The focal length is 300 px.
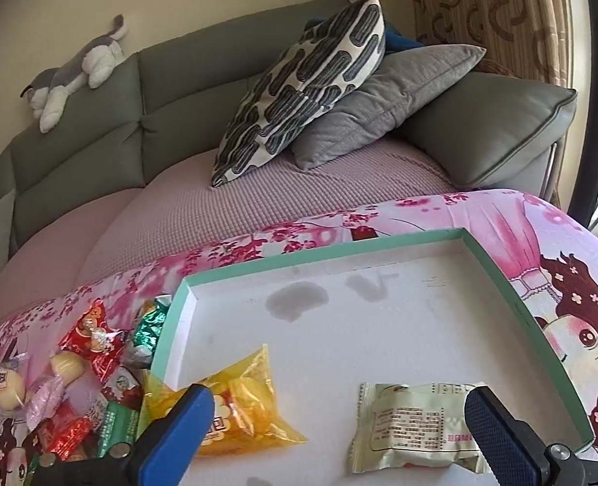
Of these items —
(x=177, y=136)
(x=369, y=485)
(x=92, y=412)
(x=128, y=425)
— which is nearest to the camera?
(x=369, y=485)

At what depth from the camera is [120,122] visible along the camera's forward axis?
2.957 ft

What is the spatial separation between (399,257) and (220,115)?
79.2cm

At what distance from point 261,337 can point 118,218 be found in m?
0.572

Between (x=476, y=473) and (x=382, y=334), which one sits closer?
(x=476, y=473)

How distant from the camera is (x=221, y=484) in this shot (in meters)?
0.144

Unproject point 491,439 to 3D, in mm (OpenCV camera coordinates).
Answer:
(60, 60, 65)

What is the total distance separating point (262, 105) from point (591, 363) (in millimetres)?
550

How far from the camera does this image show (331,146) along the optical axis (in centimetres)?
49.0

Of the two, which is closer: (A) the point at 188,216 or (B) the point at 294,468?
(B) the point at 294,468

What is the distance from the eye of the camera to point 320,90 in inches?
17.26

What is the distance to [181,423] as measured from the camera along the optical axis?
0.077 metres

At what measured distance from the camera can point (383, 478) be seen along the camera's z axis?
130 millimetres

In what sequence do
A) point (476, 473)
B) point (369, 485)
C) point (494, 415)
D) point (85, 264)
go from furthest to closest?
1. point (85, 264)
2. point (369, 485)
3. point (476, 473)
4. point (494, 415)

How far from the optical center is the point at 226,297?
296 mm

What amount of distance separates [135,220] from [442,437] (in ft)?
1.964

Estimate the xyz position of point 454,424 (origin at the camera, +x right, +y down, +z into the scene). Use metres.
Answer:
(0.087, 0.100, 0.129)

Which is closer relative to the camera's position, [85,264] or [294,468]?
[294,468]

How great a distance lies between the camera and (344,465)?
0.469 feet

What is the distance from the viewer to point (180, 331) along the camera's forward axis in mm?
258

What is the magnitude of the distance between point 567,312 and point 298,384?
246mm

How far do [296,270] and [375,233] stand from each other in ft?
0.332

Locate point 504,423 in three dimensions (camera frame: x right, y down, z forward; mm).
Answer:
(61, 52, 62)
